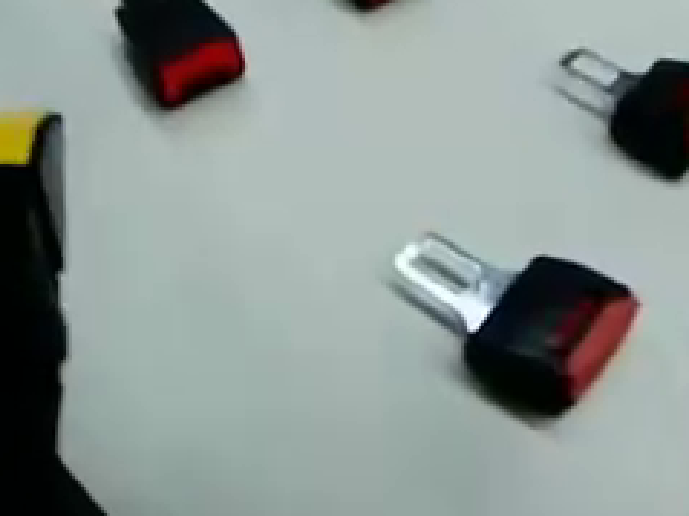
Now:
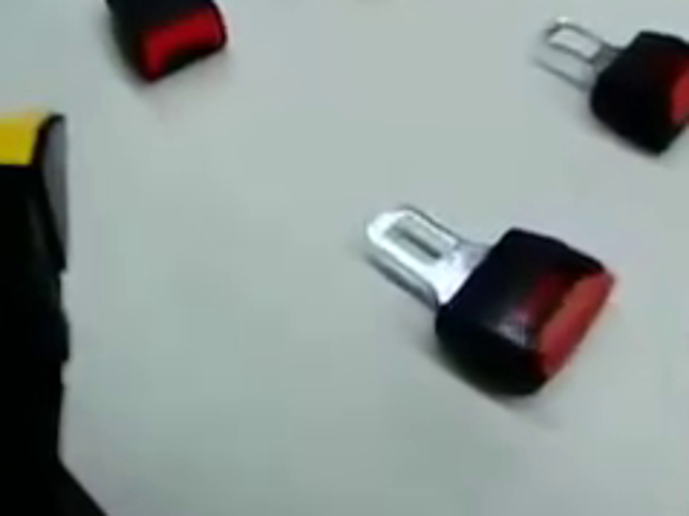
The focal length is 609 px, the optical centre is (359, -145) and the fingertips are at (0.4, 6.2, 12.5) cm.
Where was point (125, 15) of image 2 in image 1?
[140, 42]
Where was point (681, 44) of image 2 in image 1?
out of view
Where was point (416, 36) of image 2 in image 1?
[433, 65]
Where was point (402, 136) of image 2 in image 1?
[423, 165]
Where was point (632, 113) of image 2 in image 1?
[651, 141]
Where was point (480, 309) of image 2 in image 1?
[510, 336]
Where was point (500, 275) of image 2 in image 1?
[529, 301]
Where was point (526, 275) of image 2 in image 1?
[556, 301]
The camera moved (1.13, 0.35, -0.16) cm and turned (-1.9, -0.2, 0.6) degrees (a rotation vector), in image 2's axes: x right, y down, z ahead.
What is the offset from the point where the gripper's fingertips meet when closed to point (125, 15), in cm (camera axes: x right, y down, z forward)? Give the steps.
Match in image 1: (140, 42)
Lens distortion: too large to triangulate
Depth by eye ≈ 28.3 cm
Right of the camera ≈ -11.8 cm
Down from the camera ≈ 8.1 cm
From the fingertips = (right, down, depth) - fingertips = (-11.8, 8.1, 28.3) - (0.4, 6.2, 12.5) = (-12.2, 1.9, 15.8) cm
Between the fingers? no
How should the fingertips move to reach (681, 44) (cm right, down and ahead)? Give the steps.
Match in image 1: out of view, so can't triangulate
Depth by eye ≈ 24.2 cm
Right of the camera ≈ 14.8 cm
Down from the camera ≈ 8.7 cm
From the fingertips = (right, down, depth) - fingertips = (14.8, 8.7, 24.2) - (0.4, 6.2, 12.5) = (14.4, 2.5, 11.7) cm
Between the fingers? no
